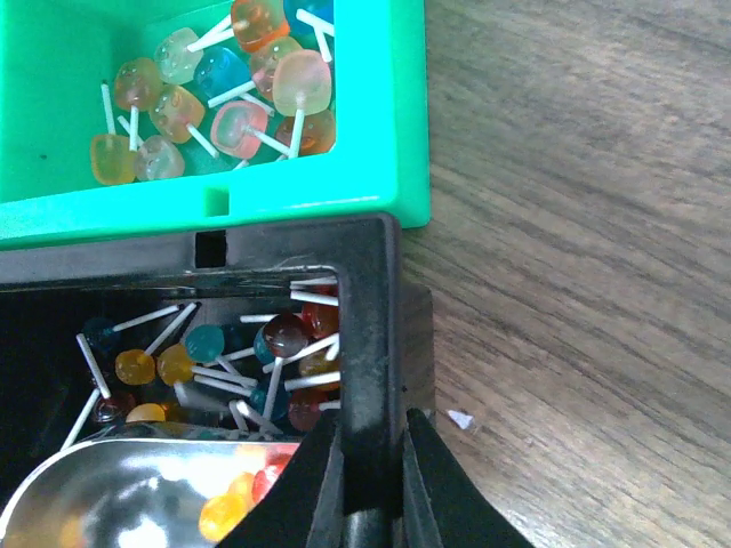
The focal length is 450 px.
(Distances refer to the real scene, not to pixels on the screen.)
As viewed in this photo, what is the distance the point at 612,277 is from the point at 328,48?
123mm

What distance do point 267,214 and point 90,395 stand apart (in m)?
0.135

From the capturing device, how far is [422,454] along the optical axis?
0.232 ft

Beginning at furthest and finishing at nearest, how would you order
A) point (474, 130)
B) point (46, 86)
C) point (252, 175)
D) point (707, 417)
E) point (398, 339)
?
point (46, 86)
point (474, 130)
point (707, 417)
point (252, 175)
point (398, 339)

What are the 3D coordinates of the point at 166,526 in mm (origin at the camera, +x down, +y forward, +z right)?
(77, 134, -60)

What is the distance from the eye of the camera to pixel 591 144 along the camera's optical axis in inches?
5.27

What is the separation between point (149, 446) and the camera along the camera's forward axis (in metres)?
0.125

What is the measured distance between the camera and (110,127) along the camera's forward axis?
18.9 centimetres

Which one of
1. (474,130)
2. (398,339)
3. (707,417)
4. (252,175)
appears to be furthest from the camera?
(474,130)

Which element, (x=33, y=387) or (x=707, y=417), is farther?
(x=33, y=387)

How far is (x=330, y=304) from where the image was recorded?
137 millimetres

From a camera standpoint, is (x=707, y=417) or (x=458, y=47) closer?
(x=707, y=417)

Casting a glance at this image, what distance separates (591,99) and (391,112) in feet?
0.264

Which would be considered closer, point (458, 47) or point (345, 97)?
point (345, 97)

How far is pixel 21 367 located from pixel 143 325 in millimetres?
42

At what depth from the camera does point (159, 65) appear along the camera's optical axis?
0.595ft

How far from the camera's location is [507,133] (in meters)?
0.143

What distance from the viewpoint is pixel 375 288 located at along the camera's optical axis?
0.079 meters

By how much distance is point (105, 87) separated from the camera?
18.8cm

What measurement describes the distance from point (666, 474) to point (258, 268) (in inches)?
4.82

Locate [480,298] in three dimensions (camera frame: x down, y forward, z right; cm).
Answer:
(0.8, 14.3, 3.7)

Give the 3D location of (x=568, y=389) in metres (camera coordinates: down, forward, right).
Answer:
(0.034, 0.131, 0.061)

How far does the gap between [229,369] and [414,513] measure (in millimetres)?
110
